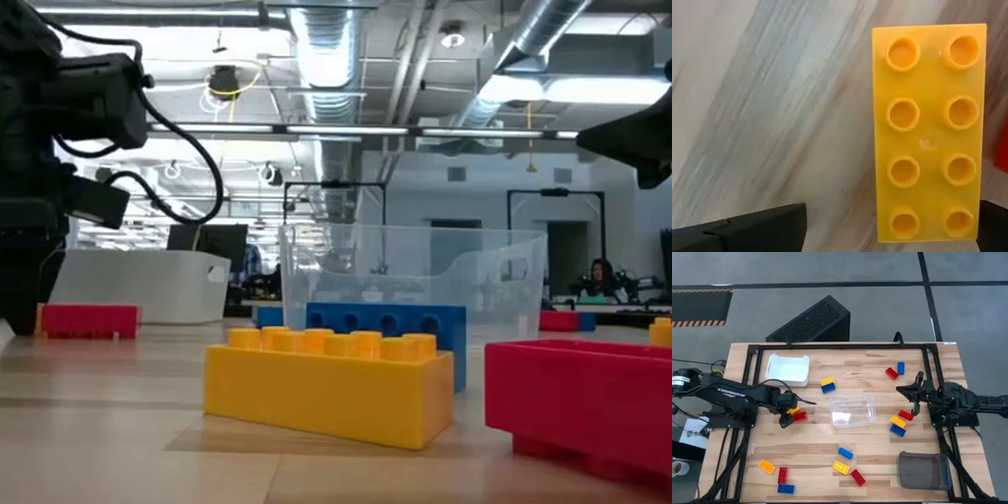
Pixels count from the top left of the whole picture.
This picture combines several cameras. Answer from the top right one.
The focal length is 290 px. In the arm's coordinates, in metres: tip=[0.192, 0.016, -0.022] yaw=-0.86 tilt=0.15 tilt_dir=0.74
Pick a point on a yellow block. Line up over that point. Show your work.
Yellow block: at (930, 134)
Spot straight below the gripper: (887, 214)
Offset right in the picture ≈ 0.010 m
Offset up in the picture ≈ 0.033 m
Picture right, in the arm's axes = (cos(yaw), sin(yaw)) = (cos(-0.86), sin(-0.86)) = (0.652, -0.758)
Picture up, in the arm's axes = (-sin(yaw), cos(yaw)) = (0.758, 0.652)
Move = offset right × picture right + offset up × picture up = 0.010 × (0.652, -0.758) + 0.033 × (0.758, 0.652) = (0.032, 0.014) m
Target = tip + move = (0.192, 0.016) + (0.032, 0.014) = (0.224, 0.030) m
Distance to move = √(0.032² + 0.014²) = 0.035 m
Lined up to begin with (within 0.02 m)? 0.035 ≥ 0.02, so no
